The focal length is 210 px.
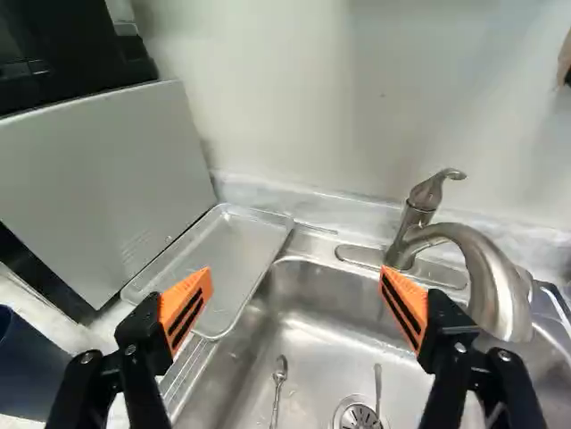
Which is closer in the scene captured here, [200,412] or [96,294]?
[200,412]

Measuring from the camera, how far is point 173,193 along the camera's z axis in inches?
16.98

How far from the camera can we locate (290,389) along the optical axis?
1.433ft

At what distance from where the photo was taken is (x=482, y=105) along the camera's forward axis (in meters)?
0.321

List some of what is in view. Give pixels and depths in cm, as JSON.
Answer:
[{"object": "spoon", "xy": [279, 375], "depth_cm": 45.2}, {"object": "tray", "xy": [223, 259], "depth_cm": 45.8}, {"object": "faucet", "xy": [477, 268], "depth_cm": 20.1}]

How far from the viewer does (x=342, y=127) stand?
41.2cm

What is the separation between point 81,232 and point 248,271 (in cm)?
26.7

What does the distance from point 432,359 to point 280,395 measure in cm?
43.8

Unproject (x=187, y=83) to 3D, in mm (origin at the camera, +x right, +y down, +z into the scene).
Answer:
(-230, -304, 455)

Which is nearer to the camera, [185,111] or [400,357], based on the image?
[185,111]

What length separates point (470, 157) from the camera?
0.369m

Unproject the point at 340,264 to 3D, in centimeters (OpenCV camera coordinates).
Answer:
(9.8, 8.8, 43.8)

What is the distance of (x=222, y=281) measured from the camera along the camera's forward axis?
413 mm

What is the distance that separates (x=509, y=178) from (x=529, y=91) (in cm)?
14.0

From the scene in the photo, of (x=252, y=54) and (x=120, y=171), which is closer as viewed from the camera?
(x=120, y=171)

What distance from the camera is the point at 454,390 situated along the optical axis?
0.084 metres

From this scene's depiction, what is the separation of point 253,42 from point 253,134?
16.4cm

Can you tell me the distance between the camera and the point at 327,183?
1.630 ft
